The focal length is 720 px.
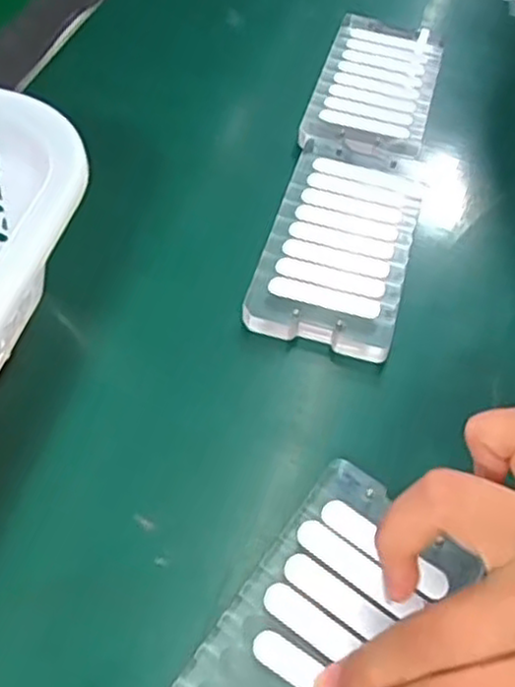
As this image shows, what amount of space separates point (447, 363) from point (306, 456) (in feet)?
0.254

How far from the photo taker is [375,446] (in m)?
0.298

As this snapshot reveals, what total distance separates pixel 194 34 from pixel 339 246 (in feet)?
0.672

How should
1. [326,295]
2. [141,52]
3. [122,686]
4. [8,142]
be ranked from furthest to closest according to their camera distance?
[141,52], [326,295], [8,142], [122,686]

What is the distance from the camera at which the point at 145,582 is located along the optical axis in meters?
0.275

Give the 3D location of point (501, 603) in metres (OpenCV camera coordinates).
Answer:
(0.067, 0.071, 0.201)

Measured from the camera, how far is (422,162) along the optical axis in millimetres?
374

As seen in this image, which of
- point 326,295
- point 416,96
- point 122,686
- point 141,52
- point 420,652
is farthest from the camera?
point 141,52

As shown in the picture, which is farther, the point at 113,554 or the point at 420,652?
the point at 113,554

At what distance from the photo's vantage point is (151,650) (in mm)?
263

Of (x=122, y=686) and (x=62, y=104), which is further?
(x=62, y=104)

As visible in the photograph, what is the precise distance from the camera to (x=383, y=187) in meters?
0.366

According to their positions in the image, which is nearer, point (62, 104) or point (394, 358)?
point (394, 358)

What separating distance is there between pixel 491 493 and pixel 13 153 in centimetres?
22.5

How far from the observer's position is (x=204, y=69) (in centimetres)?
43.7

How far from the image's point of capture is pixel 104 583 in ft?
0.905

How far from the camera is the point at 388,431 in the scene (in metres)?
0.301

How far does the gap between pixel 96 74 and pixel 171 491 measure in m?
0.272

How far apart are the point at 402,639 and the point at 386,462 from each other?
0.085m

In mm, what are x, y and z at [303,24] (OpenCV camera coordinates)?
(30, -212, 457)

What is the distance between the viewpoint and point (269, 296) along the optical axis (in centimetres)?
32.9

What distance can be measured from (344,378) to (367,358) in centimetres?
1.4

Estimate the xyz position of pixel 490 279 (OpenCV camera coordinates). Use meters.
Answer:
(0.116, -0.032, 0.346)
